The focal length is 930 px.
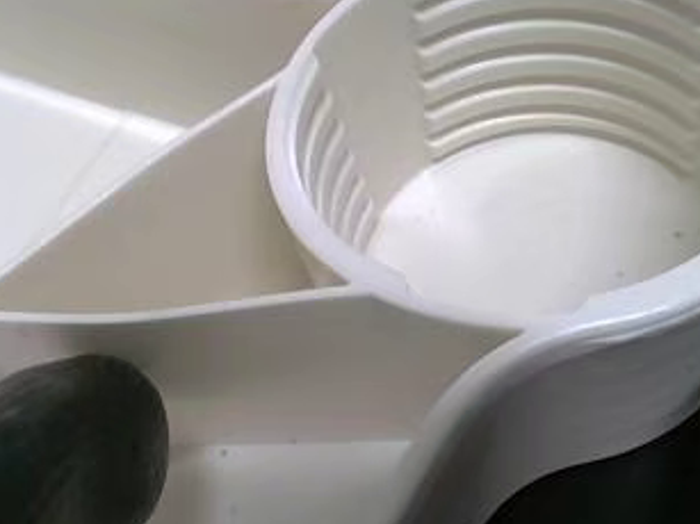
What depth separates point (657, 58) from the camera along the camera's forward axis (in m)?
0.120

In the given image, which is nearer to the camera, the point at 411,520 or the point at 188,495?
the point at 411,520

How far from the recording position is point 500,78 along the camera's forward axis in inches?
5.11

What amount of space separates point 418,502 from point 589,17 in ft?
0.230

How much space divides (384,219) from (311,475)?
0.131 feet

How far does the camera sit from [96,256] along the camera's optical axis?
0.381 ft

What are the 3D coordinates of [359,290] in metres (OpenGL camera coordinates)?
(0.001, -0.003, -0.087)

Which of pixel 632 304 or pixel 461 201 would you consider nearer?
pixel 632 304

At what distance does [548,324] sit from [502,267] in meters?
0.040

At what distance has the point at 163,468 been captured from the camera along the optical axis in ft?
0.300

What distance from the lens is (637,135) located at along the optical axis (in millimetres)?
129

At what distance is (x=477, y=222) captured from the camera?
5.06 inches

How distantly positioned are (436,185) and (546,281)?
0.96 inches

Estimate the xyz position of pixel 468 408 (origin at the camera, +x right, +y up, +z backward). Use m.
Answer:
(0.010, -0.013, -0.081)

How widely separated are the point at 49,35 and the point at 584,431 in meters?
0.127

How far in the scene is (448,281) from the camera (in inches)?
4.85

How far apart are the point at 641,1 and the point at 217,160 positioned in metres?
0.056

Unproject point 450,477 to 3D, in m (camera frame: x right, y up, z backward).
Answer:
(0.009, -0.020, -0.084)

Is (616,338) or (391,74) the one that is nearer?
(616,338)

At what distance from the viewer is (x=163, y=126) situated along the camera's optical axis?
0.165 meters

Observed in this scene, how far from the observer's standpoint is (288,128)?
107 millimetres
